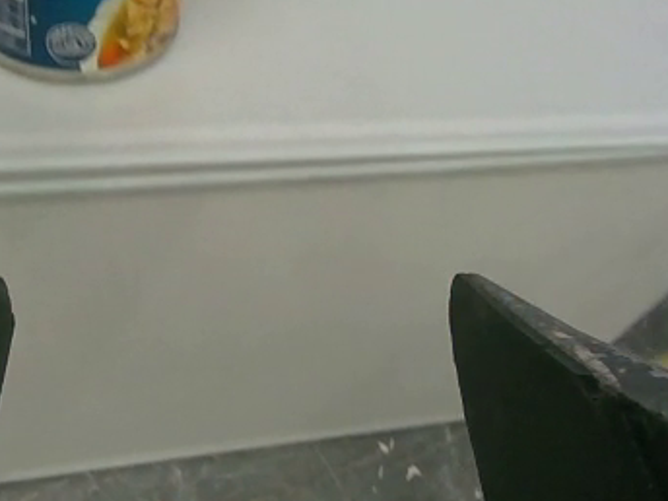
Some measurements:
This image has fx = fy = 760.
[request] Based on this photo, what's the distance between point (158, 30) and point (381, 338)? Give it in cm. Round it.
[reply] 21 cm
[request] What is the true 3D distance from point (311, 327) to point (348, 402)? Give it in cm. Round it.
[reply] 12 cm
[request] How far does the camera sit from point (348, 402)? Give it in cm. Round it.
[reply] 48 cm
